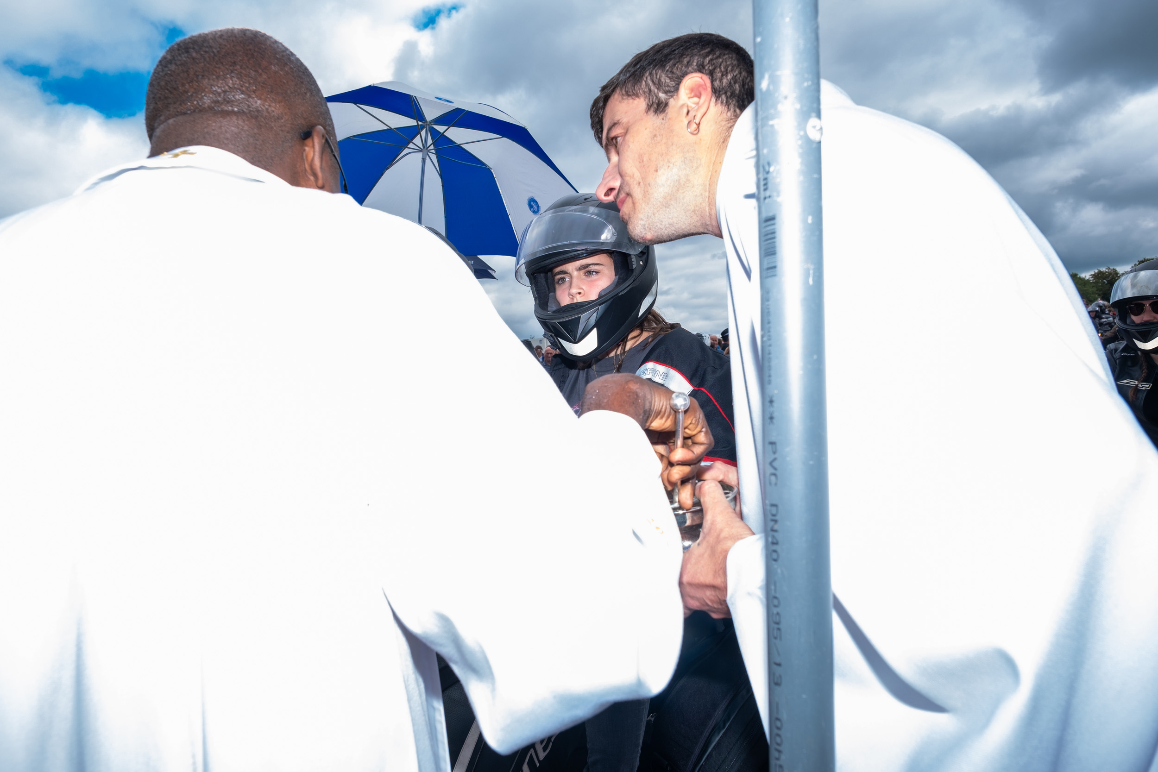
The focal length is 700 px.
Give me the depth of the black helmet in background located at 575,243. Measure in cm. 130.5 cm
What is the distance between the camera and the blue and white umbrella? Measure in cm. 258.2 cm
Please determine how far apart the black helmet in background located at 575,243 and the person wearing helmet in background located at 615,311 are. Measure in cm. 14.9 cm
